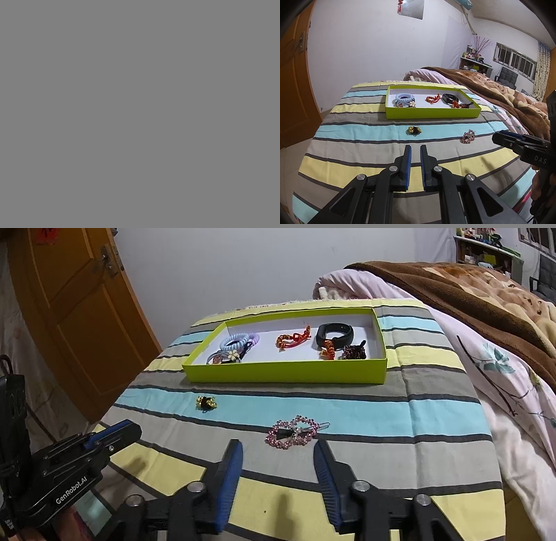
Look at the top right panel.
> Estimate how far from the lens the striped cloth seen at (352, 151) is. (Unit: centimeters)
16.7 centimeters, roughly.
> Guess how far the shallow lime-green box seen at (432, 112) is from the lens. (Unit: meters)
About 0.258 meters from the camera.
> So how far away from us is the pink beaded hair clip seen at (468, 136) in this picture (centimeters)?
About 23.3 centimeters from the camera.
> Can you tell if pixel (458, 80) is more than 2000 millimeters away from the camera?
No.
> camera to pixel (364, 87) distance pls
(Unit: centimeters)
Looks like 40.8 centimeters.
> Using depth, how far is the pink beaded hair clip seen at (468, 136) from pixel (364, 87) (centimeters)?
Around 43.7 centimeters.
